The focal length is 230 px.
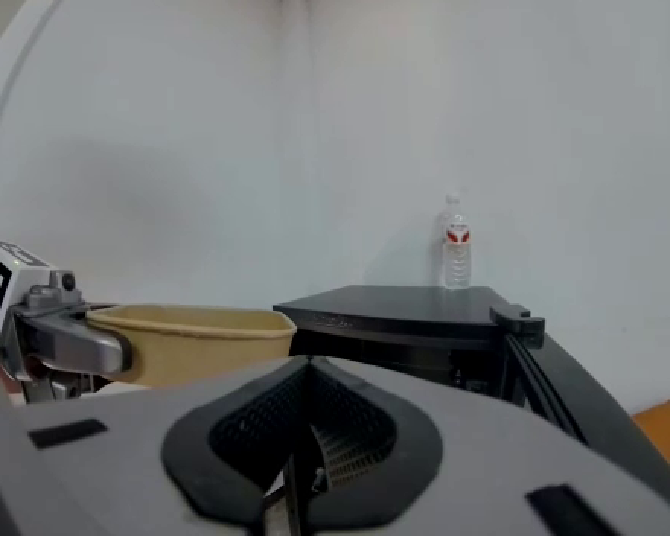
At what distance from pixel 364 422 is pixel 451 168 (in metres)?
0.667

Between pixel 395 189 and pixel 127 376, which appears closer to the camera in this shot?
pixel 127 376

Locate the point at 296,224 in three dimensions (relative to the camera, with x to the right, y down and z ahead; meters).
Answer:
(-0.145, -0.162, 0.837)

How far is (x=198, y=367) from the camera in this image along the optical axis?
0.134 metres

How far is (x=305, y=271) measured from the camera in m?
0.827

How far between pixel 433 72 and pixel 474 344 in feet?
2.504

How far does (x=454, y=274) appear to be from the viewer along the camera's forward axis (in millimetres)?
516

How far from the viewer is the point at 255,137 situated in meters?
0.763

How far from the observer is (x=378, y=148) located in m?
0.668

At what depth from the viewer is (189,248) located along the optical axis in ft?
1.926

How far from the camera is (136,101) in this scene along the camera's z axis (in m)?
0.413

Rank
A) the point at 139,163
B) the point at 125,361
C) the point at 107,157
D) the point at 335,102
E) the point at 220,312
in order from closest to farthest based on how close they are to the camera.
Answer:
the point at 125,361, the point at 220,312, the point at 107,157, the point at 139,163, the point at 335,102

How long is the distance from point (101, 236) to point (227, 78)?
714mm

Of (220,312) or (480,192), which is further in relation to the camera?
(480,192)

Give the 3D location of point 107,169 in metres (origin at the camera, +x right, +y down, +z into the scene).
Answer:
(-0.572, -0.241, 0.387)

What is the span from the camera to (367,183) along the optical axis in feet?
2.287

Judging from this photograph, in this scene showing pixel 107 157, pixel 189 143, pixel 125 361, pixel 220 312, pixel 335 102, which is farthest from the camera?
pixel 335 102

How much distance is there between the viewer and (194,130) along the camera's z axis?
571mm

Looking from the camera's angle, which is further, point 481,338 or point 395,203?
point 395,203

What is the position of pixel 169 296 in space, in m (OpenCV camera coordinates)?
(-0.452, 0.085, 0.540)

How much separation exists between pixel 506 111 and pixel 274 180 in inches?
31.66

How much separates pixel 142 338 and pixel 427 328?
29.4 cm

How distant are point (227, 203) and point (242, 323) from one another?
588 millimetres
